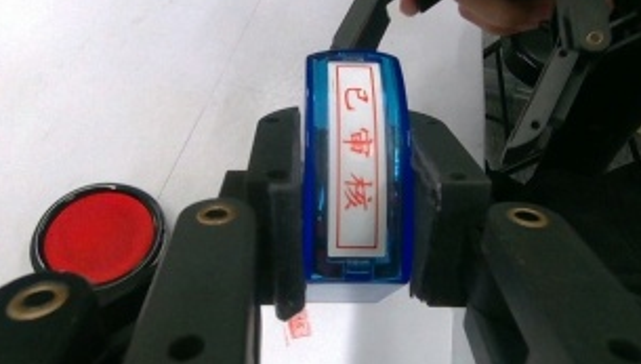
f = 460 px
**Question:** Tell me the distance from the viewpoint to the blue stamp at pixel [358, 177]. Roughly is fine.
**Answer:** ~101 millimetres

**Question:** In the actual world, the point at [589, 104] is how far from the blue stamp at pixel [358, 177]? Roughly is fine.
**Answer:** ~379 millimetres

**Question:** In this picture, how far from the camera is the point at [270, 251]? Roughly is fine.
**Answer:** ~89 millimetres

